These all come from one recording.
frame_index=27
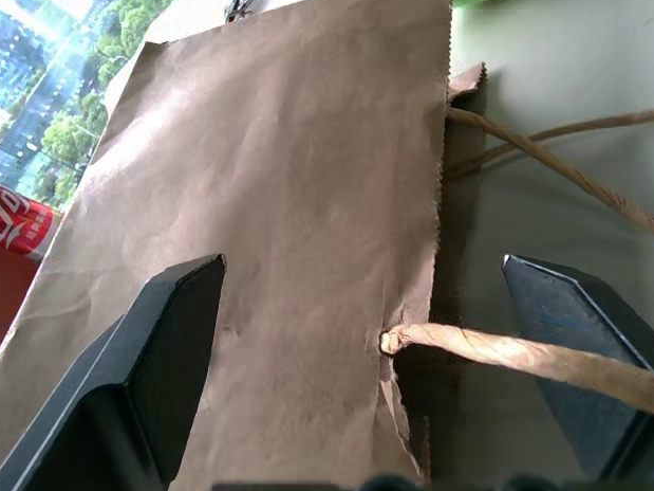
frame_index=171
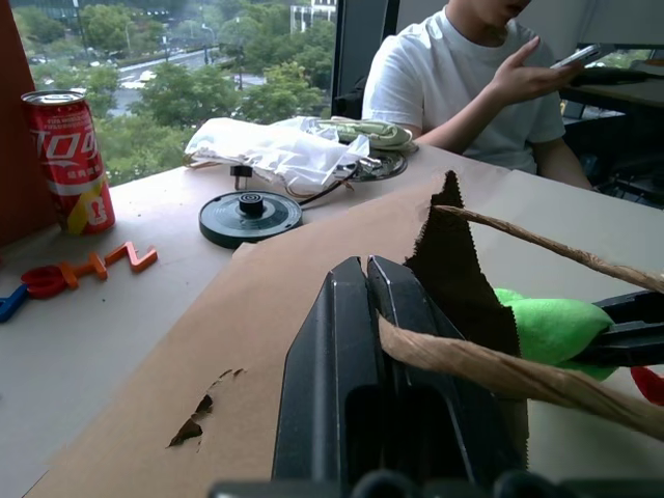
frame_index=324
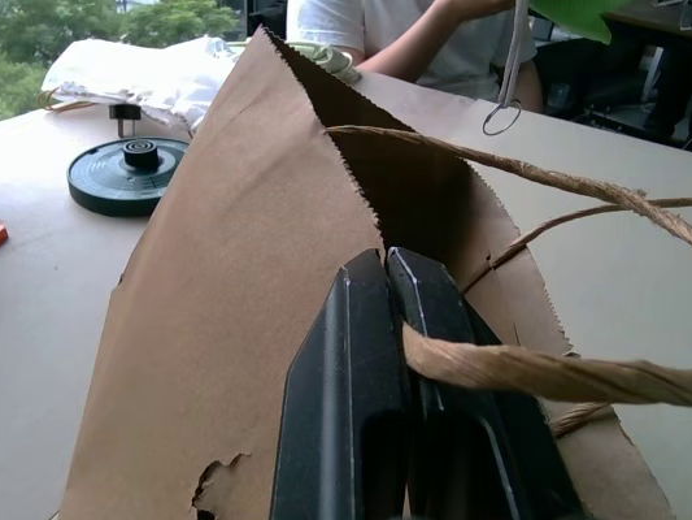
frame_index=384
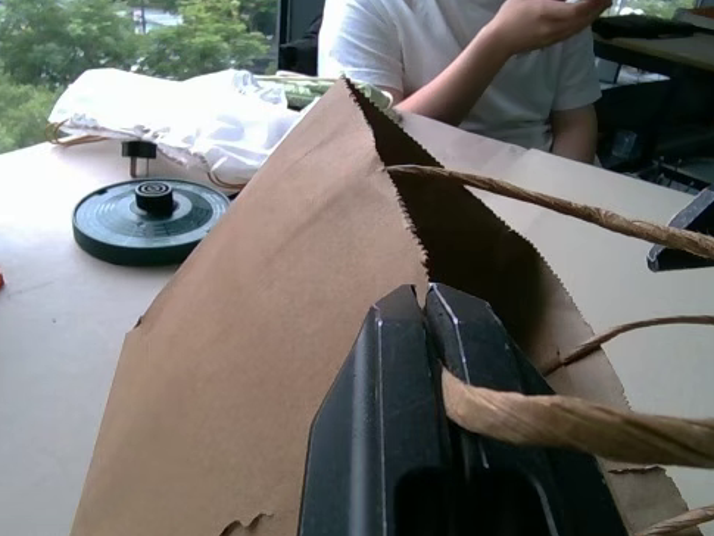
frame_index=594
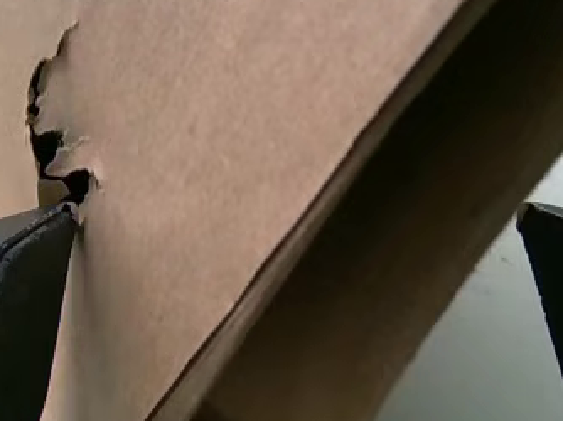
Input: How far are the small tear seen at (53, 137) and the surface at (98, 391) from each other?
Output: 4.3cm.
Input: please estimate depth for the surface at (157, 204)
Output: 8.4cm.
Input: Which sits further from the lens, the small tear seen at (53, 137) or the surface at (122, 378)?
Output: The small tear seen at (53, 137).
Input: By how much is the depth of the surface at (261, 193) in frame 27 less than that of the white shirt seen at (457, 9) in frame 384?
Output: 76.0cm.
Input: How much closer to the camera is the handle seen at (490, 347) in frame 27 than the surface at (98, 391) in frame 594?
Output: 2.2cm.
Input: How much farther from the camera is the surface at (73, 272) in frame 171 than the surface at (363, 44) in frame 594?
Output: 31.0cm.
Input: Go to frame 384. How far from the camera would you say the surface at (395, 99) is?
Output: 90.3cm.
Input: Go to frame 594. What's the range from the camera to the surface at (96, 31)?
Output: 9.9cm.
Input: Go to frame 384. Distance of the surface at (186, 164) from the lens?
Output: 52.2cm.
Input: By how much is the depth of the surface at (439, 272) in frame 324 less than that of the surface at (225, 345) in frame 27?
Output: 4.6cm.
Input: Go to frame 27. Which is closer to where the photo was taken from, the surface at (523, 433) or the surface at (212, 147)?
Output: The surface at (523, 433).
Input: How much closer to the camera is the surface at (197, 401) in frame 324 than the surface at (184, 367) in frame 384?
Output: 5.0cm.
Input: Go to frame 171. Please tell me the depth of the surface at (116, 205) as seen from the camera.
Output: 49.1cm.
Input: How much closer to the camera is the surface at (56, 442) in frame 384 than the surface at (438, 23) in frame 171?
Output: 59.8cm.
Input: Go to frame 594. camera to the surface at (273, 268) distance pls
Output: 6.6cm.
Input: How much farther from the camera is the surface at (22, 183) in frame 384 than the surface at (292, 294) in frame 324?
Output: 39.0cm.
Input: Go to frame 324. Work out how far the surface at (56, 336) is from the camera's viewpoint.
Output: 29.5cm.
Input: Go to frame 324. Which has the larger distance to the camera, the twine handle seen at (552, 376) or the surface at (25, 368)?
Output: The surface at (25, 368).
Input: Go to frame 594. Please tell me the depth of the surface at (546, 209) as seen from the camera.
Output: 9.6cm.
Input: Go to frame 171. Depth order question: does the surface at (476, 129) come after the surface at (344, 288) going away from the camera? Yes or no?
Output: Yes.
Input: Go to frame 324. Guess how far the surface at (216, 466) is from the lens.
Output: 10.5cm.
